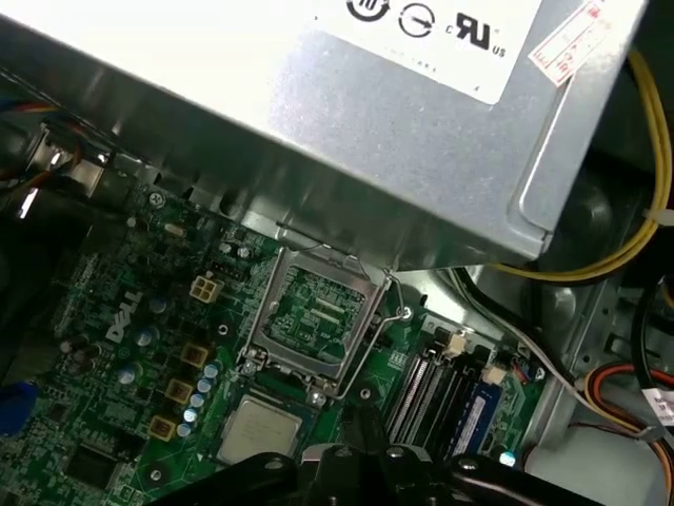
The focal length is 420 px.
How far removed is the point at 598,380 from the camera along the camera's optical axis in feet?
0.595

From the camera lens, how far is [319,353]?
0.203 meters

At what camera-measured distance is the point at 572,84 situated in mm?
66

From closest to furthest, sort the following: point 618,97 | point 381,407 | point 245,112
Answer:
1. point 245,112
2. point 618,97
3. point 381,407

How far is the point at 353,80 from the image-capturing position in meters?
0.065

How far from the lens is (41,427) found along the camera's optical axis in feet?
0.642

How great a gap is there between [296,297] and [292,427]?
61 millimetres

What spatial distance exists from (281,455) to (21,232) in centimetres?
11.3

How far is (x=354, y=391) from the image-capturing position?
202 mm

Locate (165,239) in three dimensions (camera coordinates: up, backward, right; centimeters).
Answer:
(0.9, -20.3, -8.4)

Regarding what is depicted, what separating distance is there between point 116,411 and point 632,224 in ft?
0.914

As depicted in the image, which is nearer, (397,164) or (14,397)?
(397,164)

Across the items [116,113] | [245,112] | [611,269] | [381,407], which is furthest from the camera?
[381,407]

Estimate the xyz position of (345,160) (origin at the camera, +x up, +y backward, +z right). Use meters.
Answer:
(0.015, -0.064, 0.001)

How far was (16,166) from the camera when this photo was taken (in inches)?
6.30

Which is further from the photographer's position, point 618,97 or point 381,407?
point 381,407

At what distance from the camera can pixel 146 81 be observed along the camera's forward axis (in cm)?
6.4

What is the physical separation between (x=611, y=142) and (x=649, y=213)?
80mm

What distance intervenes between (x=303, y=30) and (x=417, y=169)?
0.092ft

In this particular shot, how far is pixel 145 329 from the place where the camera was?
0.200 meters

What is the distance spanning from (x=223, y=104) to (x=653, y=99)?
0.437 ft

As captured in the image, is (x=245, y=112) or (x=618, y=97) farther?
(x=618, y=97)

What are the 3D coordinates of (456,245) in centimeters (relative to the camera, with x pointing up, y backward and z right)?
(0.2, -7.9, 2.3)
